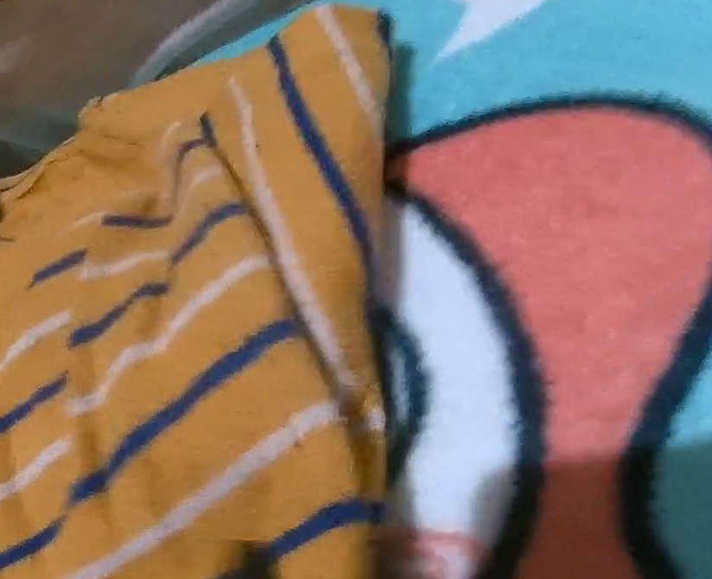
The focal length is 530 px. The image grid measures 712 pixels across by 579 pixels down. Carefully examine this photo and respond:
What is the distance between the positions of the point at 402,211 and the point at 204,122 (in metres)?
0.09

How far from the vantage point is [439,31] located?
195 mm

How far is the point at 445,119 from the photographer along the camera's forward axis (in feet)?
0.56

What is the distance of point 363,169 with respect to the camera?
0.484 ft

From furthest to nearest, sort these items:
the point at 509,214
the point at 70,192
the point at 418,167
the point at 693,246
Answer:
the point at 70,192
the point at 418,167
the point at 509,214
the point at 693,246

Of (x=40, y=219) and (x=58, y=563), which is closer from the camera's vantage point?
(x=58, y=563)

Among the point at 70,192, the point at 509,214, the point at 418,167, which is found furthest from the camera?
the point at 70,192

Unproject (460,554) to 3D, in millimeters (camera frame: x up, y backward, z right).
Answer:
(-58, -108, 25)

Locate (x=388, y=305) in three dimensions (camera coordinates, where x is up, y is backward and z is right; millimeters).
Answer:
(-4, -147, 9)

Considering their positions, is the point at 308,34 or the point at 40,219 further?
the point at 40,219

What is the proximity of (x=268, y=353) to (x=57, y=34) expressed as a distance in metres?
0.23

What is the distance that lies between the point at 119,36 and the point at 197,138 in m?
0.12

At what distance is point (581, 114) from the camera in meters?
0.15

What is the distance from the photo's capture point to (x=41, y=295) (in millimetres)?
202

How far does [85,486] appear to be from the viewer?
140mm

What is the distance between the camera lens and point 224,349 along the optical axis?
5.20 inches

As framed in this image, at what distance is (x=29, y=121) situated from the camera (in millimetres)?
290

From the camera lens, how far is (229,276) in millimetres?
140

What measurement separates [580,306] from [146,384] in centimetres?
11.9

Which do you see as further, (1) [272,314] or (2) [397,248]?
(2) [397,248]

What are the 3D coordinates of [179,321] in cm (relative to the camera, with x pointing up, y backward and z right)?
(-0.8, -14.3, -4.9)

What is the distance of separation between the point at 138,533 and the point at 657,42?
0.22 m
